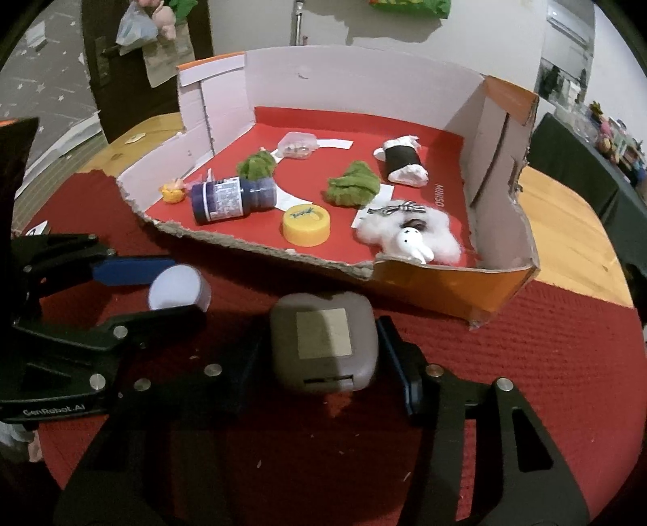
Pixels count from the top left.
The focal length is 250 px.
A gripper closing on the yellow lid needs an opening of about 0.027 m.
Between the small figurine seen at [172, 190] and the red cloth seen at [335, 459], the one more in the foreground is the red cloth.
